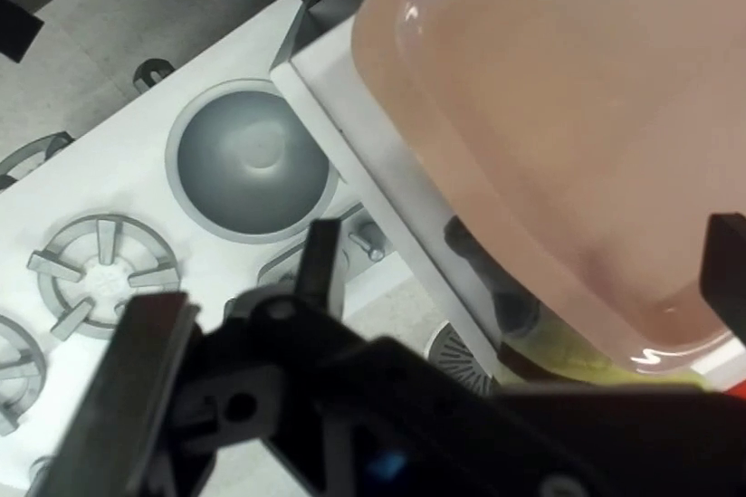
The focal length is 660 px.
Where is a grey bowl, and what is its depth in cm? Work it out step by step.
Location: (252, 178)
Edge pixels: (194, 99), (292, 234)
Size in the image = √((292 - 194)² + (234 - 99)²) = 167 px
Real size ≈ 15.8 cm
Depth = focal length · real size / size in the image = 660 · 15.8 / 167 = 62.4 cm
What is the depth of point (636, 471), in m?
0.082
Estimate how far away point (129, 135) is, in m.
0.615
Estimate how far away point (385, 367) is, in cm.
9.4
